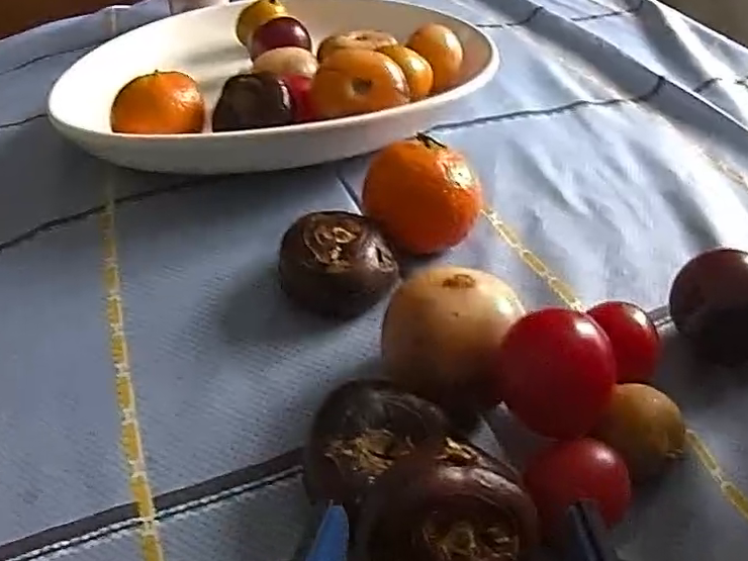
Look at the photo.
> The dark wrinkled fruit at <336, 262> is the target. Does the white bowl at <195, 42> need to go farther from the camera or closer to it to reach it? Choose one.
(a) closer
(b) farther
(a)
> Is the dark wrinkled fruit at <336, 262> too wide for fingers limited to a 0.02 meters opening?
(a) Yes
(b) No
(a)
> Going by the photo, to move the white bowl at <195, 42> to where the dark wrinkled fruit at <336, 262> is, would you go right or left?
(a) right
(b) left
(a)
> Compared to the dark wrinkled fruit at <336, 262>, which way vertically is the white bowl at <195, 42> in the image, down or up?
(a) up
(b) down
(a)
